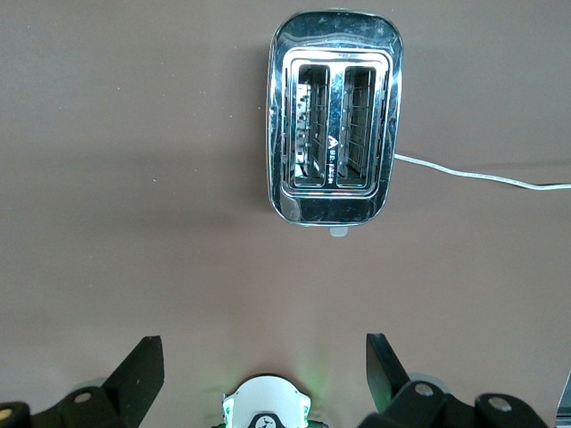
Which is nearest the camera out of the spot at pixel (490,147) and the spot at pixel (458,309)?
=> The spot at pixel (490,147)
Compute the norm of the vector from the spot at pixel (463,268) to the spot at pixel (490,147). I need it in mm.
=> Approximately 232 mm
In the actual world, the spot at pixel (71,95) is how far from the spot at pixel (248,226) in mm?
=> Approximately 353 mm
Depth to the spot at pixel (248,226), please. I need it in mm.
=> Approximately 621 mm
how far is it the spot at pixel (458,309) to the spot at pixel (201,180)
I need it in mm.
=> Approximately 560 mm
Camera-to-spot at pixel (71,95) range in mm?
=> Approximately 544 mm
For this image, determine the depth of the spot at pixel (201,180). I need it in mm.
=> Approximately 593 mm
